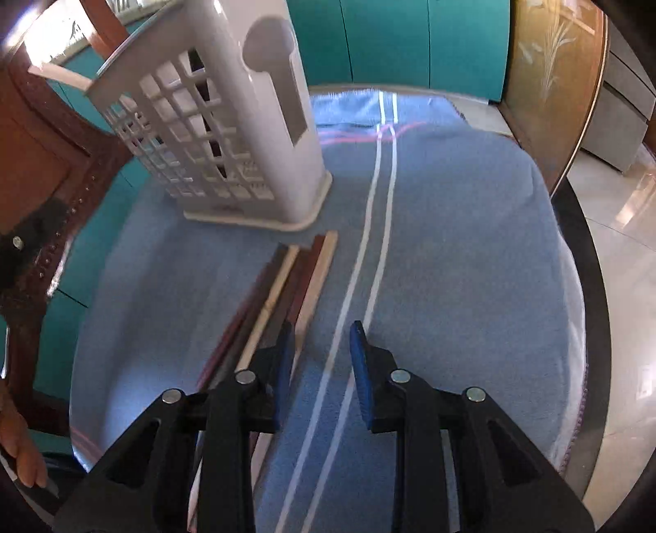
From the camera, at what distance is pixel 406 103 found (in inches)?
7.53

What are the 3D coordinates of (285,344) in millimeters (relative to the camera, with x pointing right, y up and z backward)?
(-16, -32, -101)

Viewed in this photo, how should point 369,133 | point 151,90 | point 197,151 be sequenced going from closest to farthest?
point 151,90, point 197,151, point 369,133

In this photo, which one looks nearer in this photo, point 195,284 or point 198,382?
point 198,382

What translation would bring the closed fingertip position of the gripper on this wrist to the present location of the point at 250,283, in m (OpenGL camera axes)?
(-0.047, 0.025, -0.024)

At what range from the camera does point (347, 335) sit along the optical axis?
0.126 meters

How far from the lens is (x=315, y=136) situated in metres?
0.150

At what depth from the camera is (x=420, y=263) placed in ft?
0.444

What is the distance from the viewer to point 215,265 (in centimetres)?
16.6

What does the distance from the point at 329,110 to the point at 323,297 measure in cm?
19.3

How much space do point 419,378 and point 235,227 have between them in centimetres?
15.9

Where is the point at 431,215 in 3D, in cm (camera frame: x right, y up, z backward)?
(6.7, 3.2, -14.6)

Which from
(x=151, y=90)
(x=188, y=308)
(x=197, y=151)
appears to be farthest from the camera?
(x=188, y=308)

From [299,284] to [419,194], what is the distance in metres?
0.098

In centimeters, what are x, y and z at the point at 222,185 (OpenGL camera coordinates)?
(-6.5, 5.1, -14.6)

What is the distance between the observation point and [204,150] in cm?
11.9

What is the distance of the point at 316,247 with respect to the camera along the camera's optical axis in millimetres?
153

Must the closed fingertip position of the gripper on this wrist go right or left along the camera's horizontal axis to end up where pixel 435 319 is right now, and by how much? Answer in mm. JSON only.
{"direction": "right", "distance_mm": 56}

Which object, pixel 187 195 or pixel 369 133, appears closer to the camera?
pixel 187 195

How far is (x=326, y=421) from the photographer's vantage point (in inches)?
4.17

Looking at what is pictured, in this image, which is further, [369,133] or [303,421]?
[369,133]

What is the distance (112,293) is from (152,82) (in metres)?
0.188

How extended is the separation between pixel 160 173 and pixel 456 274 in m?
0.209

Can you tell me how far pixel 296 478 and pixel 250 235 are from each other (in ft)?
0.510

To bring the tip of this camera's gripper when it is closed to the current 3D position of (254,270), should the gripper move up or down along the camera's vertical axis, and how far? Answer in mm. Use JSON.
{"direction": "up", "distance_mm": 34}

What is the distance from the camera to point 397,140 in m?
0.184

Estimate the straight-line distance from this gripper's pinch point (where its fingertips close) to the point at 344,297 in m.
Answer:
0.023
